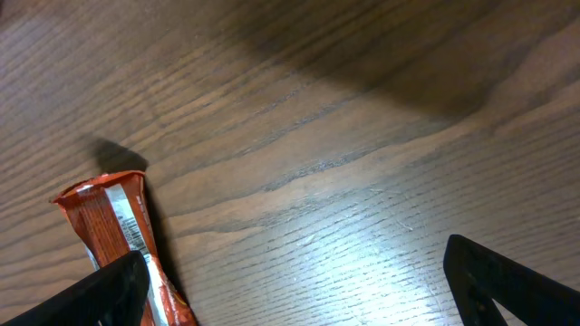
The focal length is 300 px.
what depth is the surface at (x=425, y=205) at
Roughly is fine. Don't use digits. Sixteen centimetres.
how far is it the surface at (x=425, y=205) to the surface at (x=489, y=120)
Roughly is fine. Don't use digits. Five centimetres.
Along the viewing direction, how far away is the surface at (x=489, y=120)? Roughly is fine. Don't use digits. Fifteen centimetres.
What is the range offset of the surface at (x=179, y=295) behind the surface at (x=543, y=128)? Roughly is fine. Don't use digits. Six centimetres.
how far the surface at (x=543, y=128) from the surface at (x=179, y=295)
Roughly is fine. Don't use digits. Twenty-four centimetres.
